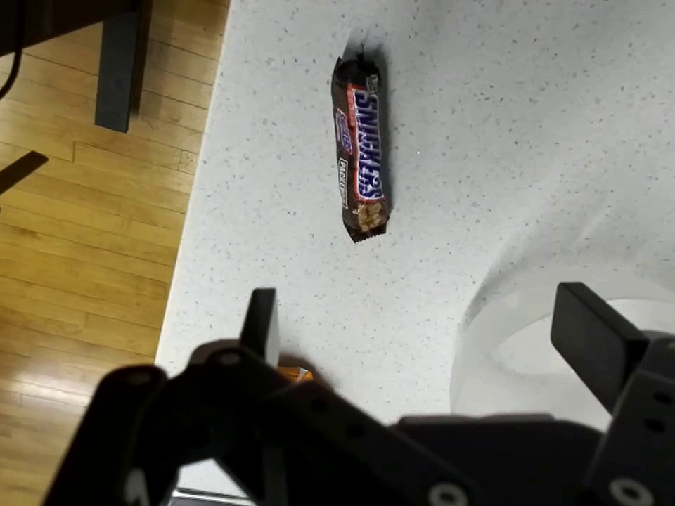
- pixel <342, 294> range from camera: 0.42 m
- pixel <337, 280> range from camera: 0.41 m
- pixel <176, 195> range from camera: 1.37 m
- pixel <551, 293> range from camera: 0.41 m
- pixel <37, 85> range from camera: 1.20 m
- pixel <193, 34> range from camera: 1.16 m
